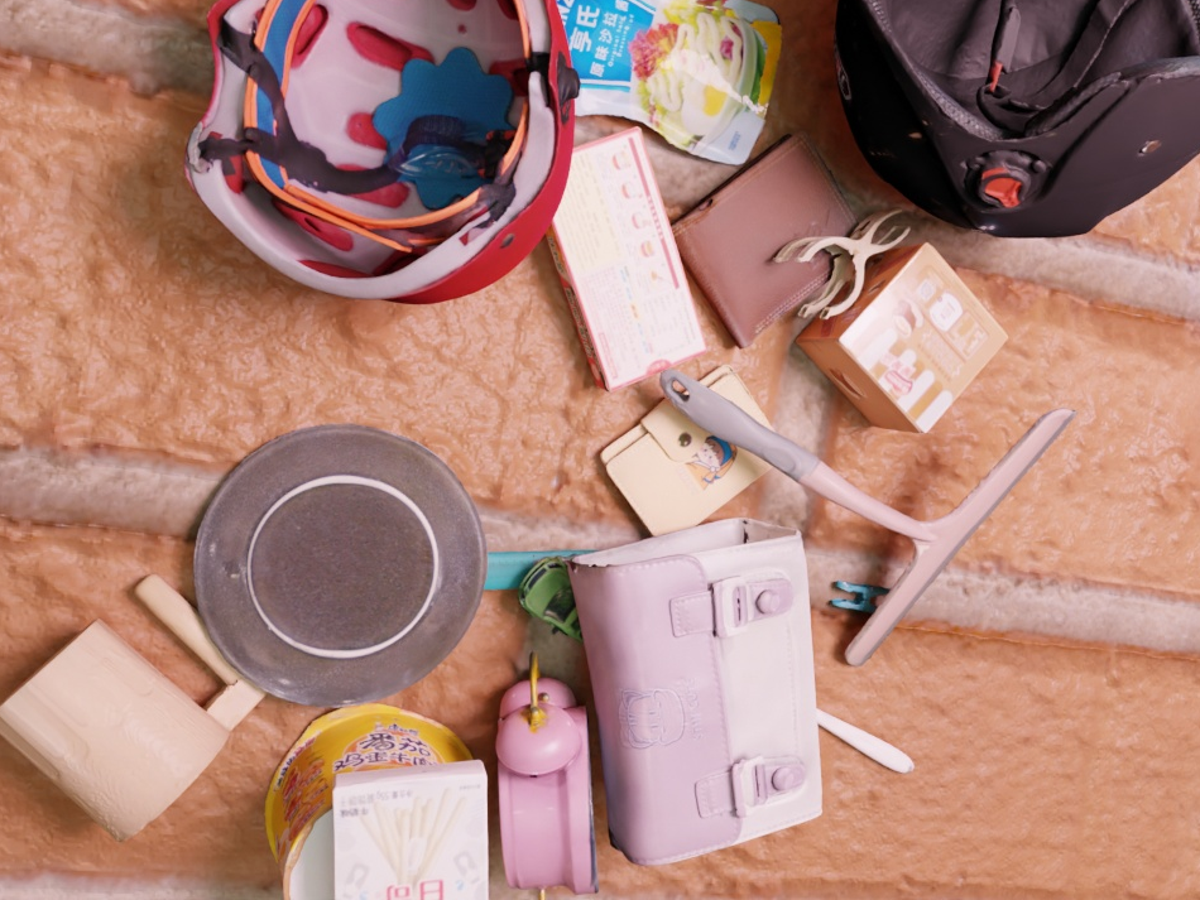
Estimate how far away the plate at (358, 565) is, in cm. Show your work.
Edge pixels: (193, 565), (487, 565)
Actual size ~ 18.4 cm
Apparent size = 487 - 193 = 294 px
Focal length ~ 1160 px
Distance = focal length * actual size / apparent size = 1160 * 18.4 / 294 = 72.6 cm
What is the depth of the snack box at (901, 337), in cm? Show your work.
Edge pixels: (847, 399), (967, 286)
Actual size ~ 11.5 cm
Apparent size = sqrt((967 - 847)**2 + (399 - 286)**2) = 165 px
Distance = focal length * actual size / apparent size = 1160 * 11.5 / 165 = 80.8 cm
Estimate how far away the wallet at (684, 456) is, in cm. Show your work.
Edge pixels: (628, 504), (758, 405)
Actual size ~ 11.3 cm
Apparent size = sqrt((758 - 628)**2 + (504 - 405)**2) = 163 px
Distance = focal length * actual size / apparent size = 1160 * 11.3 / 163 = 80.4 cm
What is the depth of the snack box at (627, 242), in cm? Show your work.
Edge pixels: (581, 145), (652, 376)
Actual size ~ 15.8 cm
Apparent size = sqrt((652 - 581)**2 + (376 - 145)**2) = 242 px
Distance = focal length * actual size / apparent size = 1160 * 15.8 / 242 = 75.7 cm
